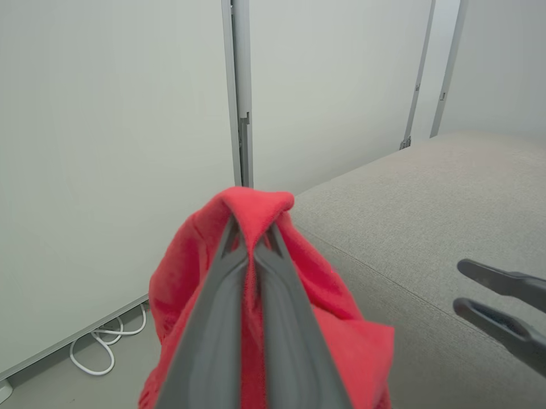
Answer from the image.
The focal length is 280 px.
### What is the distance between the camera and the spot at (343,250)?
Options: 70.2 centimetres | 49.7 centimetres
49.7 centimetres

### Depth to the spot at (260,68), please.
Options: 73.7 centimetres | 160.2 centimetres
73.7 centimetres

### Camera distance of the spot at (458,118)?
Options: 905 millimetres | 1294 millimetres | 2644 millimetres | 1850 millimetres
1294 millimetres

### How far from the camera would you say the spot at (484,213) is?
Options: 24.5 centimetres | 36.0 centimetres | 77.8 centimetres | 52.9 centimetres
52.9 centimetres

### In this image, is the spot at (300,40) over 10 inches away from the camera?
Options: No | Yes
Yes

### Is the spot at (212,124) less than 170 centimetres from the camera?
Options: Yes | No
Yes

